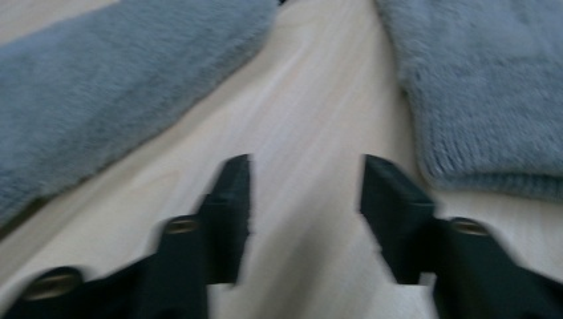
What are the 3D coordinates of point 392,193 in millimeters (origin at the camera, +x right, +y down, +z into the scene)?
(30, 9, 77)

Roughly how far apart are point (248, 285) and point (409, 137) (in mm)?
112

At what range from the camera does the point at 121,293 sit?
62 mm

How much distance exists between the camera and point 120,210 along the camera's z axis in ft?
0.455

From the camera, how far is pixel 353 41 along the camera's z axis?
0.191 metres

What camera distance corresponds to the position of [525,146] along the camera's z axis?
117mm

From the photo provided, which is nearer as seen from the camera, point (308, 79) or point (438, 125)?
point (438, 125)

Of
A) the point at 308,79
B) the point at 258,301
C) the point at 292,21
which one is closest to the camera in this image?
the point at 258,301

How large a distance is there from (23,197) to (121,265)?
54 millimetres

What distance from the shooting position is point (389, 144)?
15.5 cm

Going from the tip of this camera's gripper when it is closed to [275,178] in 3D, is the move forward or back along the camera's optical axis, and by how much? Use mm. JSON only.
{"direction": "forward", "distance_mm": 34}

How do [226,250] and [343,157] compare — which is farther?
[343,157]

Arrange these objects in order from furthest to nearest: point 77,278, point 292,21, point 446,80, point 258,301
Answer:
point 292,21
point 446,80
point 258,301
point 77,278

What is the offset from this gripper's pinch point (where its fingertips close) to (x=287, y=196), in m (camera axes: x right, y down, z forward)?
(-0.007, 0.012, 0.029)

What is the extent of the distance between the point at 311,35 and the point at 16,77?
0.532 feet

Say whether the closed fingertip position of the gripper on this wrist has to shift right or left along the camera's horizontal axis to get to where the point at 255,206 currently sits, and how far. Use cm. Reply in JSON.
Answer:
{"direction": "left", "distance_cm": 2.3}

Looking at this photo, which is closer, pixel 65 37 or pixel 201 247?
pixel 201 247

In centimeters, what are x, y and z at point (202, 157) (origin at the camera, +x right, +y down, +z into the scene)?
(-4.1, -0.1, 15.2)

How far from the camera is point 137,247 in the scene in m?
0.131

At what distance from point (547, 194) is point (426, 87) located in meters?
0.073

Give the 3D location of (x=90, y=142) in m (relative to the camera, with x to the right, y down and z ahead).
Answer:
(-0.087, -0.007, 0.132)

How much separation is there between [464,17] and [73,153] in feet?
0.698

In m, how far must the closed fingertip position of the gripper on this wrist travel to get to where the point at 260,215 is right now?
0.038

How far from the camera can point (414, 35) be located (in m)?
0.161

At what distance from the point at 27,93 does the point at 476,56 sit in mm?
215

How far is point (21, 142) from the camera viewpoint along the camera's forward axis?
12.3 cm

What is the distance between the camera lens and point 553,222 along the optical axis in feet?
0.443
